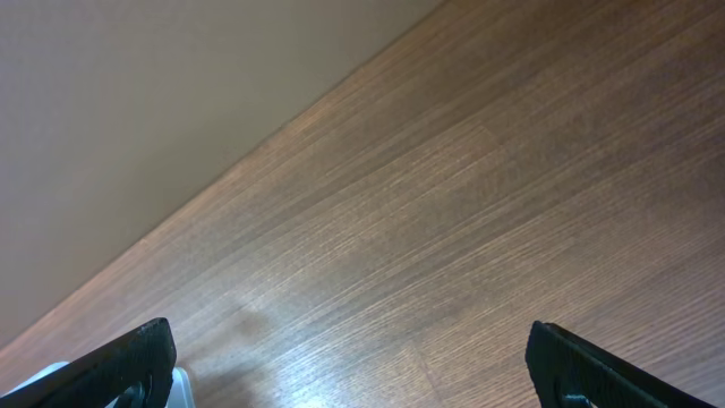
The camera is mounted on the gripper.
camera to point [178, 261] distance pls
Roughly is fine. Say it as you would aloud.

four hundred sixty-four millimetres

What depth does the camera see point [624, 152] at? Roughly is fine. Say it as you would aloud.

three hundred thirteen millimetres

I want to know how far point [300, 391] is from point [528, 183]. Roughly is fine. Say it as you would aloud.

two hundred ninety-seven millimetres

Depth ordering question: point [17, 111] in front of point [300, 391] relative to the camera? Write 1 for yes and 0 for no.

1

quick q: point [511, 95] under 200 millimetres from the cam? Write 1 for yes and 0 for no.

0

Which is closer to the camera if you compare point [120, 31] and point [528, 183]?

point [120, 31]

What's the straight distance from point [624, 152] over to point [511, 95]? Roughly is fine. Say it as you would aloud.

one hundred eleven millimetres

